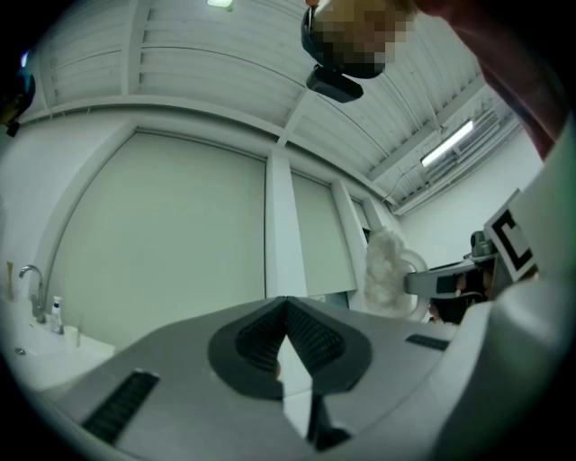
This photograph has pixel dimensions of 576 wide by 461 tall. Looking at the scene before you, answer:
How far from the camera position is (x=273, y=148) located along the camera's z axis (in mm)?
1244

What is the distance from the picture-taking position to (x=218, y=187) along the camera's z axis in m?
0.88

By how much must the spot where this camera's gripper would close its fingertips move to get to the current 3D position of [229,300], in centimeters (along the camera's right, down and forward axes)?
(-32.9, 32.0, 54.3)

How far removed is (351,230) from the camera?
149.5 cm

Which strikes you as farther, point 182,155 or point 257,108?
point 257,108

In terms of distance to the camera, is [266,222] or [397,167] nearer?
[266,222]

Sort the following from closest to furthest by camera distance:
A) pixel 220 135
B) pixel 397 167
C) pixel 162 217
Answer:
pixel 162 217 < pixel 220 135 < pixel 397 167

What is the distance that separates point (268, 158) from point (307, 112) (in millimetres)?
700

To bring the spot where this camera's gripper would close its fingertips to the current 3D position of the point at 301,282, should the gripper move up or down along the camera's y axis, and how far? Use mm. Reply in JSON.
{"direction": "down", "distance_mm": 259}

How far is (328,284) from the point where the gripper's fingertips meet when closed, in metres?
1.08

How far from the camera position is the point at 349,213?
154.2 centimetres

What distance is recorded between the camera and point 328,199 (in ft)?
5.25

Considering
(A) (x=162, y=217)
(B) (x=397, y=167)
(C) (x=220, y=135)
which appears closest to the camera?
(A) (x=162, y=217)

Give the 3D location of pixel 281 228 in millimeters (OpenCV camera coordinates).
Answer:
(-50, -20, 924)

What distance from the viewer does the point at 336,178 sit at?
1.63 m

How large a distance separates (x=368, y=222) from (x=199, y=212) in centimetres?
227.6

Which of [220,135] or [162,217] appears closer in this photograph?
[162,217]

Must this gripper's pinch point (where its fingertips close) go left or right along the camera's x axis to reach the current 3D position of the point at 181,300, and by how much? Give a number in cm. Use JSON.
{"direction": "left", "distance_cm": 52.3}

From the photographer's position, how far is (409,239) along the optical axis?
2.37m

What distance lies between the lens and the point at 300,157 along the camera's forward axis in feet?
4.47

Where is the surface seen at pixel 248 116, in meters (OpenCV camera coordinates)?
(-0.381, -1.103, 1.050)

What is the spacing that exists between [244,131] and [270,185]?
0.64 meters

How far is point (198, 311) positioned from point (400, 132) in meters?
2.69

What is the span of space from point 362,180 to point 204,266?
2.21 m

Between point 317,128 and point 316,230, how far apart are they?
1208 mm

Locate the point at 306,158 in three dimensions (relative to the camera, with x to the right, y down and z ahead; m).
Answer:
(0.203, -0.835, 1.431)

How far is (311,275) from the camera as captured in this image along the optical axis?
100.9cm
